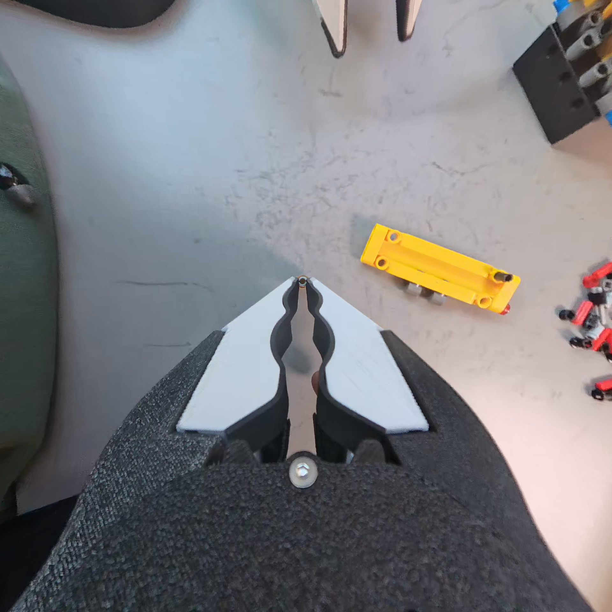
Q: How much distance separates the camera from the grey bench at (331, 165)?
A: Estimated at 6.2 in.
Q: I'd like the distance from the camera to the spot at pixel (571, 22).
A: Estimated at 5.1 in.
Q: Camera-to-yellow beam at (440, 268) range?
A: Depth: 6.0 in.
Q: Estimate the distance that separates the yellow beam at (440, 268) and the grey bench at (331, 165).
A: Estimated: 3.6 in.
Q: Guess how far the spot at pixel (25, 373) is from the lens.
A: I'd estimate 5.4 in.
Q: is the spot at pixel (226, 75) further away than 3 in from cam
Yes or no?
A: yes
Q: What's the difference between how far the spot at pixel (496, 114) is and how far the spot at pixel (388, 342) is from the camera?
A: I'd say 2.8 in.
